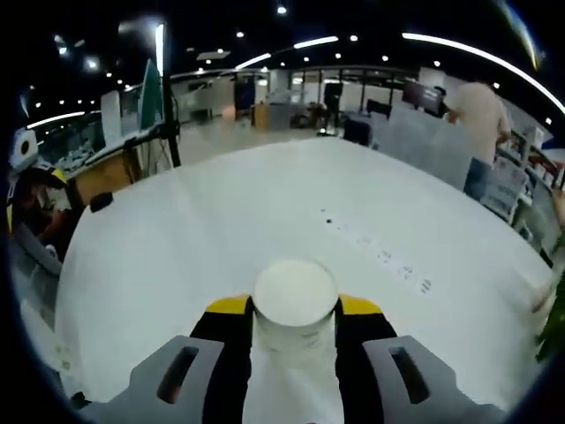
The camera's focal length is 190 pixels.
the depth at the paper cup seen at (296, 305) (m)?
0.093

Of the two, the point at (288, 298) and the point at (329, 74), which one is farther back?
point at (329, 74)

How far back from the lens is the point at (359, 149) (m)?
0.781

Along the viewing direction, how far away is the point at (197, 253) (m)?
0.252

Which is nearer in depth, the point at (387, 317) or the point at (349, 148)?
point at (387, 317)

